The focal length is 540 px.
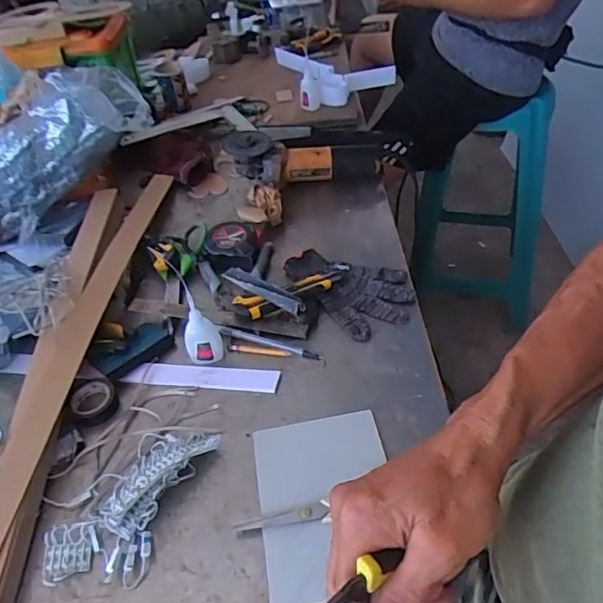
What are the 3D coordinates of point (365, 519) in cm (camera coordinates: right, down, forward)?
(3.2, 10.9, 27.1)

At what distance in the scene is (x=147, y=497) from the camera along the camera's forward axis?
21.54 inches

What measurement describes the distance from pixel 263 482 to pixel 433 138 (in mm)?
1008

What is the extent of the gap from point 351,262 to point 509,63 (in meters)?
0.702

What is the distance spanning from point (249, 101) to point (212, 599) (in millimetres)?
995

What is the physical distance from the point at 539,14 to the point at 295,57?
1.832 feet

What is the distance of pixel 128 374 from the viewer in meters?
0.694

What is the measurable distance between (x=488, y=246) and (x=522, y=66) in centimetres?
87.7

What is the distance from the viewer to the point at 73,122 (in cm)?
82.1

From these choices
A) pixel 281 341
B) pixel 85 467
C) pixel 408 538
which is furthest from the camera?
pixel 281 341

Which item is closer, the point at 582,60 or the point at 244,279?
the point at 244,279

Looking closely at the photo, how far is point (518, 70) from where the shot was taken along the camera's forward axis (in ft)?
3.937

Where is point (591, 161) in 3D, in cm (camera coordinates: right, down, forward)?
(91.3, -44.1, 170.4)

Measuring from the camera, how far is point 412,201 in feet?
4.971

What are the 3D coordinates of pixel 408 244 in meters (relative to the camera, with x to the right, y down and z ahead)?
(0.347, -0.187, 1.762)

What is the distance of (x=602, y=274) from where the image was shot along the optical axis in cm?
35.8

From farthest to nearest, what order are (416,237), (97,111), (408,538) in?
1. (416,237)
2. (97,111)
3. (408,538)

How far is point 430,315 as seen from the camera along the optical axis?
160.0 centimetres

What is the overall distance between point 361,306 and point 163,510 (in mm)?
357

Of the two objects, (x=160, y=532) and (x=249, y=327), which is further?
(x=249, y=327)

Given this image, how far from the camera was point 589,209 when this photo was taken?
1819 millimetres

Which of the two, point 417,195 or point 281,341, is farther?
point 417,195

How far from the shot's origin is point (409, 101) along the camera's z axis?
127.1cm
